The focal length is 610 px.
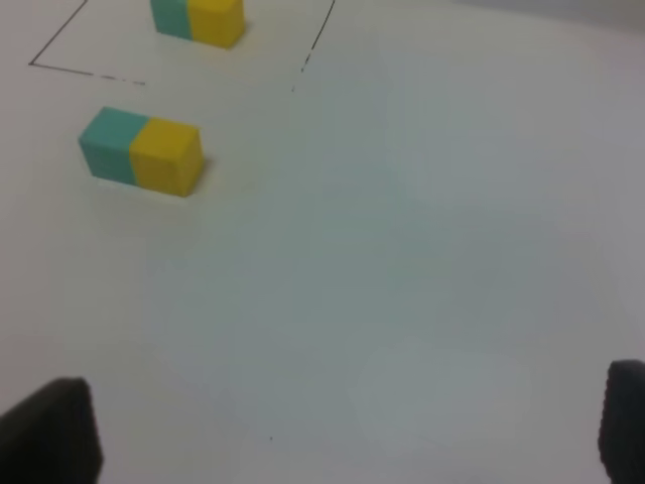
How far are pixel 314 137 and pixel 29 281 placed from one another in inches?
9.56

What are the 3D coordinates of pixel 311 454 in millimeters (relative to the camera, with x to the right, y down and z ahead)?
(-7, 119, 349)

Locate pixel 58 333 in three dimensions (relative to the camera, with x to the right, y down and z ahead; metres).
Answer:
(-0.167, 0.057, 0.389)

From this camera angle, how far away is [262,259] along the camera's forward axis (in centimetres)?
43.3

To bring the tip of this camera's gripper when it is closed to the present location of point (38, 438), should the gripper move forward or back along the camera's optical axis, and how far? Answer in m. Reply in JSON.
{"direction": "back", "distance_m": 0.022}

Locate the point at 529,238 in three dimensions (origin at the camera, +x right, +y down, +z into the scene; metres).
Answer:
(0.152, -0.003, 0.457)

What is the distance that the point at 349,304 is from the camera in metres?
0.41

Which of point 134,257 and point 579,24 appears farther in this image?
point 579,24

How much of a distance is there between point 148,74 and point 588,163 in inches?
15.29

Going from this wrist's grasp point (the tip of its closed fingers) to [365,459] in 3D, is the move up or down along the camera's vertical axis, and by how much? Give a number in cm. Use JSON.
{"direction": "down", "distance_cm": 9.2}

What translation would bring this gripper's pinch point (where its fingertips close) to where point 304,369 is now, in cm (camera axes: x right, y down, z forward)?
(-1.5, 4.9, 26.1)

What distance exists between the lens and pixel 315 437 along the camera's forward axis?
355mm

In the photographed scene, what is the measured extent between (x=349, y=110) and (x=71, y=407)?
459mm

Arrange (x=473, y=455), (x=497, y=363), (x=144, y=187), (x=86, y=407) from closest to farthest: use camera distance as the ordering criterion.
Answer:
(x=86, y=407)
(x=473, y=455)
(x=497, y=363)
(x=144, y=187)

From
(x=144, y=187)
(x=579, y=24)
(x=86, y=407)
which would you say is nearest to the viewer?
(x=86, y=407)

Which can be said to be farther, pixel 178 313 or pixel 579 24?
pixel 579 24

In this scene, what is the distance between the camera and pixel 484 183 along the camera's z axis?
49.2 cm

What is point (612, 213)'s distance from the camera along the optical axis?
1.566 feet

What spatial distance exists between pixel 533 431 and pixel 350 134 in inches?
10.81

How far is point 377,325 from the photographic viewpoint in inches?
15.91

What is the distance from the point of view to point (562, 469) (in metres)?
0.35

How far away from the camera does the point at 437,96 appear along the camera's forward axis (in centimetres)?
55.8

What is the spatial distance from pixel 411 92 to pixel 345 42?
93mm

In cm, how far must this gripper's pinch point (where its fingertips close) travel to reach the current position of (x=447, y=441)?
26.2

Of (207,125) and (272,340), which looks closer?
(272,340)

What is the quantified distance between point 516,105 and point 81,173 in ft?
1.23

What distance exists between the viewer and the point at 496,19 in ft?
2.10
